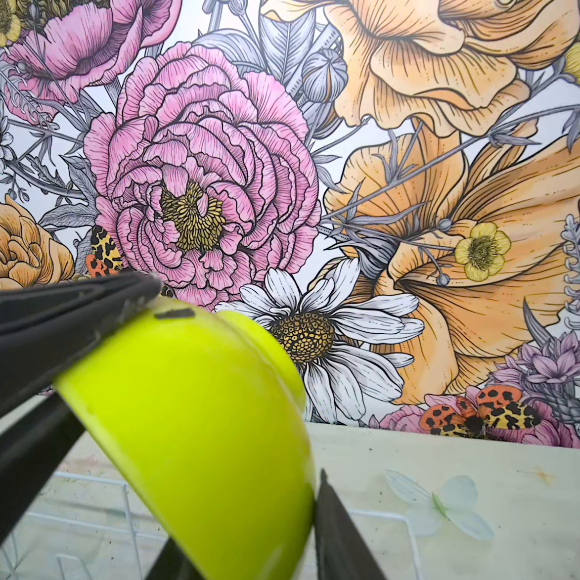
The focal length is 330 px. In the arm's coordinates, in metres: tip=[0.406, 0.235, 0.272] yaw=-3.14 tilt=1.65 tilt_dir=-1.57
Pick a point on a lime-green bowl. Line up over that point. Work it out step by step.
Lime-green bowl: pixel (187, 394)
Spot straight below the gripper: (258, 504)
Error right in the picture ≈ -0.011 m
Error up in the picture ≈ -0.010 m (measured in the arm's xy plane; from this camera angle, the point appears above the landing spot)
Picture right, in the arm's axes = (cos(yaw), sin(yaw)) = (cos(-3.14), sin(-3.14)) = (-1.000, -0.002)
Picture up, in the arm's axes = (-sin(yaw), cos(yaw)) = (0.002, -1.000)
Move = error right · picture right + error up · picture up = -0.011 · (-1.000, -0.002) + (-0.010) · (0.002, -1.000) = (0.011, 0.010) m
Target = tip + move = (0.406, 0.235) + (0.011, 0.010) = (0.417, 0.245) m
Length of the move = √(0.011² + 0.010²) = 0.015 m
Already lined up (within 0.02 m)? 0.015 < 0.02, so yes
